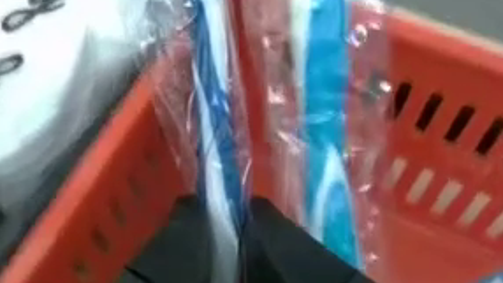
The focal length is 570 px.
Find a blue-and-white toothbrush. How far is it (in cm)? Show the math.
Location: (319, 6)
Edge pixels: (297, 91), (348, 88)
Size in pixels = sqrt((348 - 297)^2 + (91 - 88)^2) = 51 px
Real size ≈ 1.0 cm
Distance = focal length * real size / size in pixels = 570 * 1.0 / 51 = 11.2 cm
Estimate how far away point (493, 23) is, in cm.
127.4
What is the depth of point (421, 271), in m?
0.15
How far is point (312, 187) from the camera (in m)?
0.11
